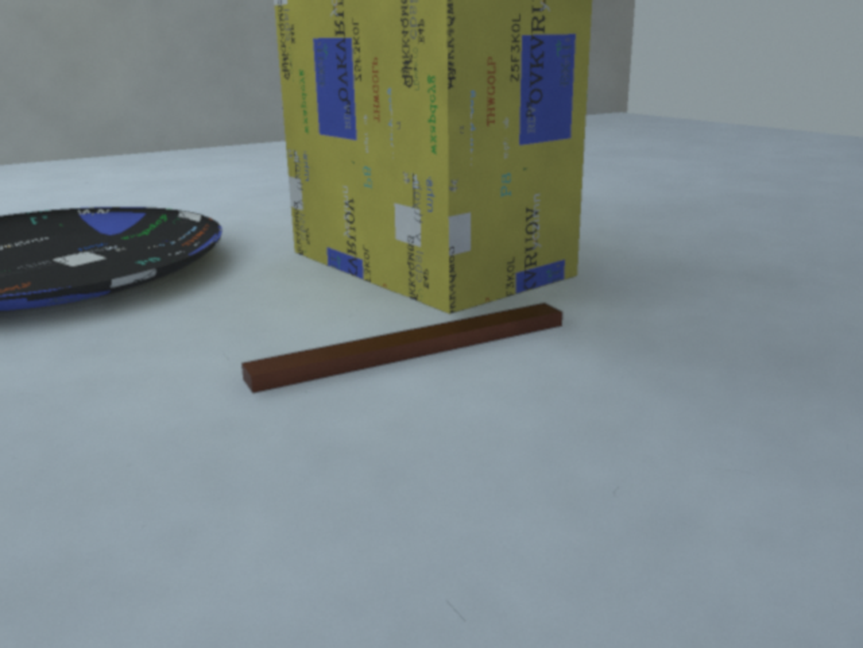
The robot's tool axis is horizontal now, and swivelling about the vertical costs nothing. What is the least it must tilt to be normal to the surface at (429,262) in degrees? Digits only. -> 0
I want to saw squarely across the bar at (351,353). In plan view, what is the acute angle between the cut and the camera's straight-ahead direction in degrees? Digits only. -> 27
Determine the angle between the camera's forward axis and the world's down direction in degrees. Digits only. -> 69
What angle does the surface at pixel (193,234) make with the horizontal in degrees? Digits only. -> 26
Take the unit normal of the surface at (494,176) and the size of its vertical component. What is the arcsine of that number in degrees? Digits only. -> 0
